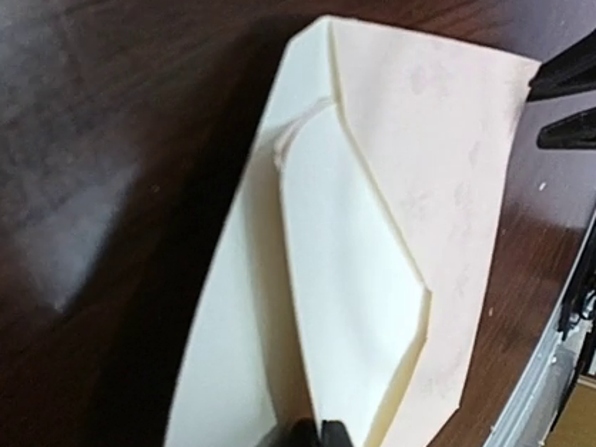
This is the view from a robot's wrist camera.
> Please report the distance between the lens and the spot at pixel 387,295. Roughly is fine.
It's roughly 13 centimeters from the lens.
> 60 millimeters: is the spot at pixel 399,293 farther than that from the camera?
Yes.
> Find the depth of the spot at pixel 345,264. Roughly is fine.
I'd say 11 centimeters.
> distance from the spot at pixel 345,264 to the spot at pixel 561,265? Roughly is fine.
That's roughly 31 centimeters.
